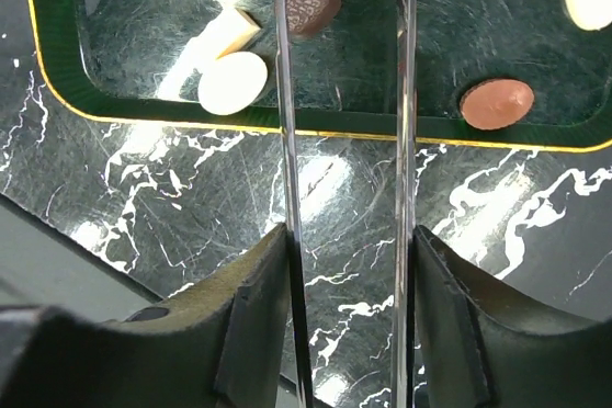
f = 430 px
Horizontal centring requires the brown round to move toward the left.
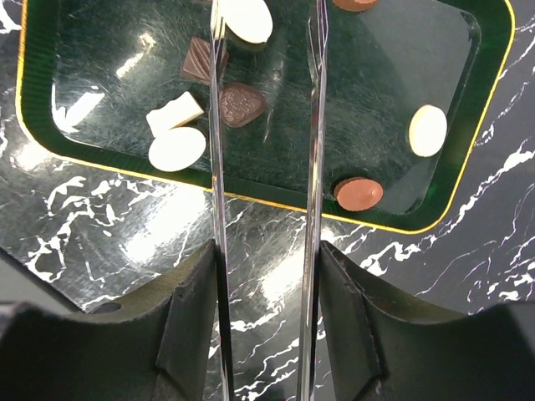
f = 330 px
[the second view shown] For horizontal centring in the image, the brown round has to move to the left.
